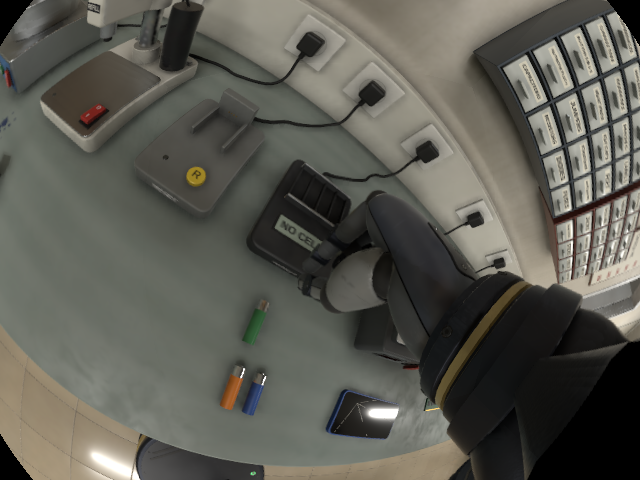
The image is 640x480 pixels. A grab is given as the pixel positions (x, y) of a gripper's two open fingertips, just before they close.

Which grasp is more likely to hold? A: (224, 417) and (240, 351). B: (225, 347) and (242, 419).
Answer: A

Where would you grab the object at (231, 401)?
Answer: [[223, 412], [241, 357]]

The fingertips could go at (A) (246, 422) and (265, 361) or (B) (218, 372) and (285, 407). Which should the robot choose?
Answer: A

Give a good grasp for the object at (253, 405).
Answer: [[241, 426], [267, 356]]

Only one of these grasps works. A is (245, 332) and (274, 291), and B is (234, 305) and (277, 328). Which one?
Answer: B

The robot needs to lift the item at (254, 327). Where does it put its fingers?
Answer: [[240, 314], [269, 328]]

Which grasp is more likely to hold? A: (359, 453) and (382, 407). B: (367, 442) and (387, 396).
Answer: B

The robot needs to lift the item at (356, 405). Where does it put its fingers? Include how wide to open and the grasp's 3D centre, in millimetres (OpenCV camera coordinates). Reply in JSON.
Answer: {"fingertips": [[355, 442], [376, 391]], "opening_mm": 90, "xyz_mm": [70, 268, 262]}

